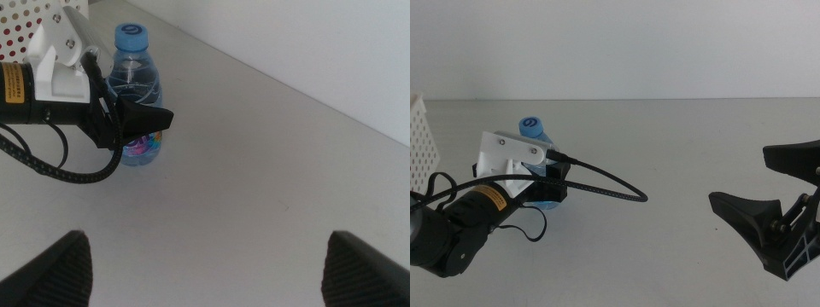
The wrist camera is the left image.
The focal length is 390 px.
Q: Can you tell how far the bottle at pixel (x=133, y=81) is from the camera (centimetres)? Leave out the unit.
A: 39.1
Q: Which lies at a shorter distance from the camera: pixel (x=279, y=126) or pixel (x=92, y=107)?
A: pixel (x=92, y=107)
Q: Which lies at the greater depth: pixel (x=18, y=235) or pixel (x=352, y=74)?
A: pixel (x=352, y=74)
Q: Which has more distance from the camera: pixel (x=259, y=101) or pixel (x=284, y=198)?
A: pixel (x=259, y=101)
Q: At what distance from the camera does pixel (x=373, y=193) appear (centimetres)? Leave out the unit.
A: 48.3
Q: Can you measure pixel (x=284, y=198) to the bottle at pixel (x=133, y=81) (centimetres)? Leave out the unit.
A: 21.9
